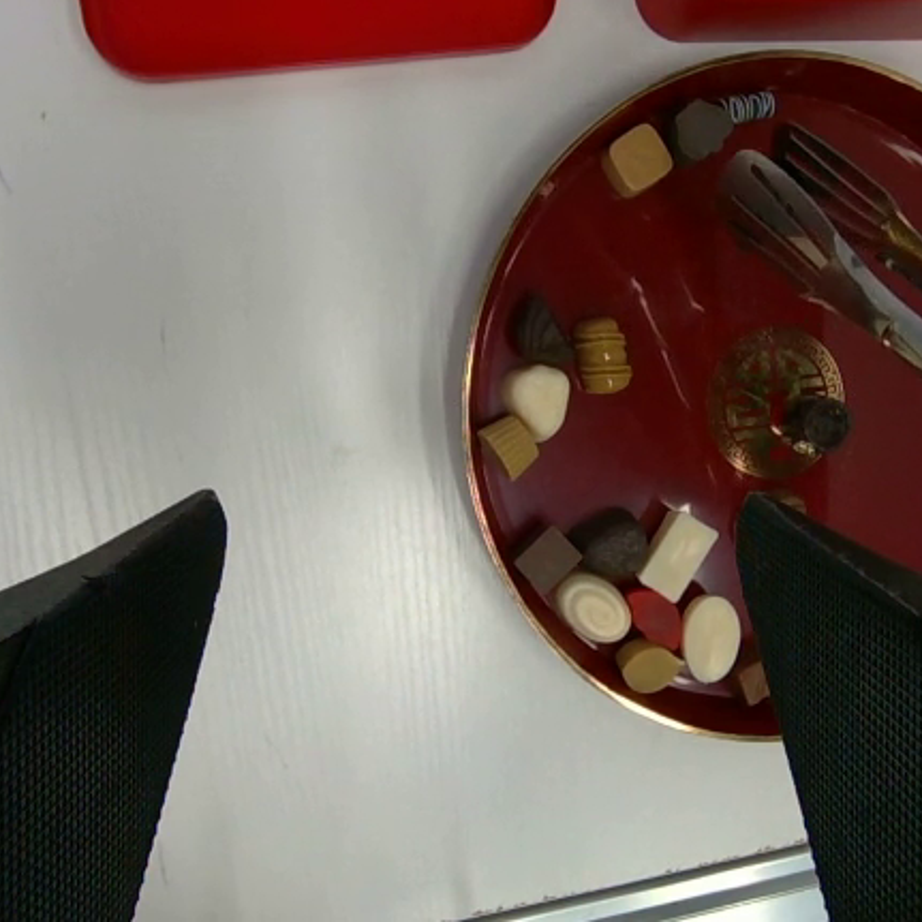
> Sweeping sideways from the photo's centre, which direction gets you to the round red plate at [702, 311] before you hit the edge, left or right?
right
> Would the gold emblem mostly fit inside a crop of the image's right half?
yes
